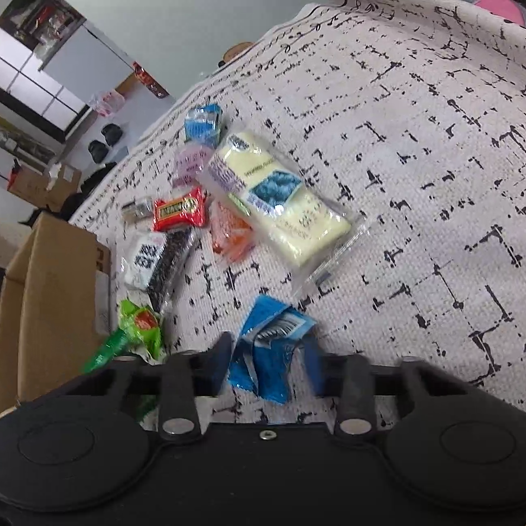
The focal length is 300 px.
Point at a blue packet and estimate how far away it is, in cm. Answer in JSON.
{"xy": [274, 329], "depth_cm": 15.8}
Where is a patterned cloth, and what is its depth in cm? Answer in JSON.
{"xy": [435, 117], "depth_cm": 15.5}
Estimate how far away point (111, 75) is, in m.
1.78
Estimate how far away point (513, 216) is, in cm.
11.5
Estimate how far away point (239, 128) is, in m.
0.25
